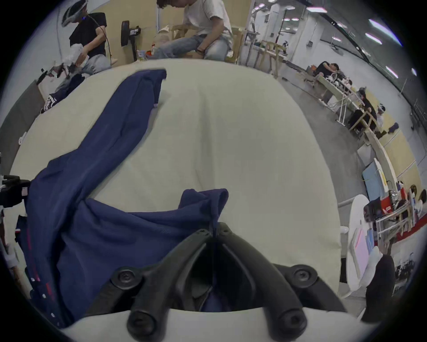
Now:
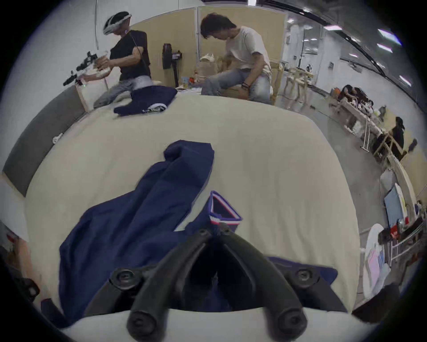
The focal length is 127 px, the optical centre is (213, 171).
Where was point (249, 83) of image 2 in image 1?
[204, 47]
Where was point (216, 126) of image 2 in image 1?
hidden
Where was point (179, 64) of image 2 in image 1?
[137, 40]
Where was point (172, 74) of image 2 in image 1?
[130, 50]
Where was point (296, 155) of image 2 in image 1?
[233, 98]
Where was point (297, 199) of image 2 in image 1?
[219, 145]
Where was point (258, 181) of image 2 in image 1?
[159, 125]
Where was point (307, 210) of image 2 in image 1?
[235, 162]
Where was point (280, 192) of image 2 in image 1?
[188, 136]
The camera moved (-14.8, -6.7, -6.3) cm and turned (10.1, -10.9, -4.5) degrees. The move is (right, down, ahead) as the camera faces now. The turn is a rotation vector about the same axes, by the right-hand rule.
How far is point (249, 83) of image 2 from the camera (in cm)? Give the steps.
In image 1: (204, 47)
Lens distortion: too large to triangulate
Depth by eye ≈ 78.4 cm
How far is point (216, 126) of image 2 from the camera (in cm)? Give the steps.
In image 1: hidden, so can't triangulate
Depth by eye ≈ 41.3 cm
